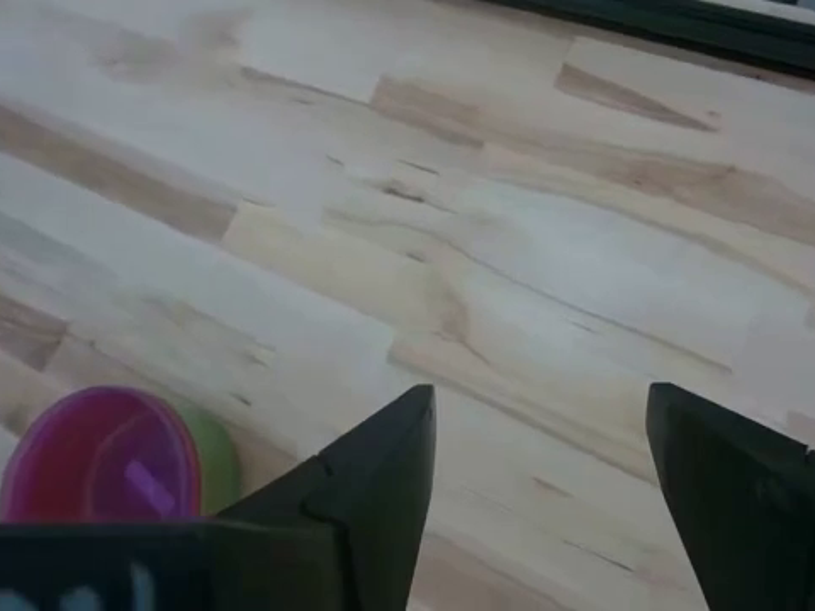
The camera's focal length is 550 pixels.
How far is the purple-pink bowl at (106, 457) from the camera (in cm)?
31.1
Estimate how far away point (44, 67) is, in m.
0.451
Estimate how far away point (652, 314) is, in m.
0.309
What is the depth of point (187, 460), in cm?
29.5
